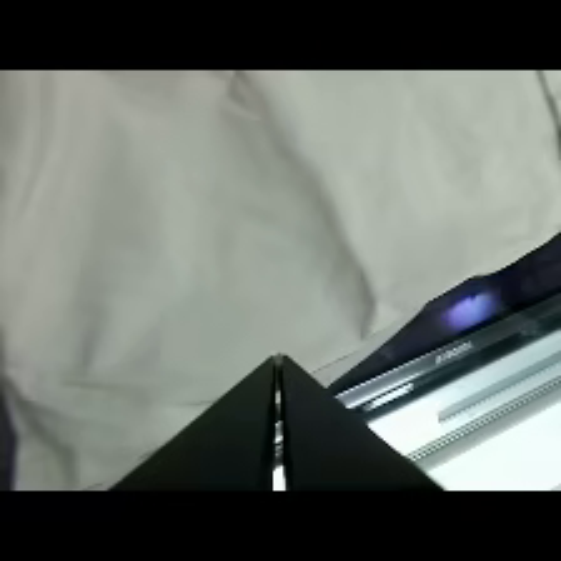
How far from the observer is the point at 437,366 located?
1.286 ft

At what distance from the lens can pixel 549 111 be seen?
1.262 feet

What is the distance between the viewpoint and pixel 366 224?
1.153ft

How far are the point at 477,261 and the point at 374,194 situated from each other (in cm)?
8.7

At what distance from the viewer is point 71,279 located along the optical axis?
0.303 m

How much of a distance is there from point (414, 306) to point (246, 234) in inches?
4.66

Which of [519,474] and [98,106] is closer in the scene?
[98,106]

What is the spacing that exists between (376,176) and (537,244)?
12.8 cm

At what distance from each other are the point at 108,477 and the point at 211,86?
0.703ft

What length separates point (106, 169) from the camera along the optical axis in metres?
0.302

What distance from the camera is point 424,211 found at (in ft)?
1.192

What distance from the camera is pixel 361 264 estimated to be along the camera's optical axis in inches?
13.96

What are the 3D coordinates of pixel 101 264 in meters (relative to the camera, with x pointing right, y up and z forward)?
(-0.082, 0.013, 0.307)

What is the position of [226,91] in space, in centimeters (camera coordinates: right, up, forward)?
(-1.8, 10.4, 31.5)

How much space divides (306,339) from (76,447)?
139mm

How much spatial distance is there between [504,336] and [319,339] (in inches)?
5.61

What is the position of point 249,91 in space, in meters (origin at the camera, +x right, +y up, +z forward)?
(-0.007, 0.106, 0.319)

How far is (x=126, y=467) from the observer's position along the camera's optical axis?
1.068 feet

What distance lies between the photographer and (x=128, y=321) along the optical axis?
0.315 metres
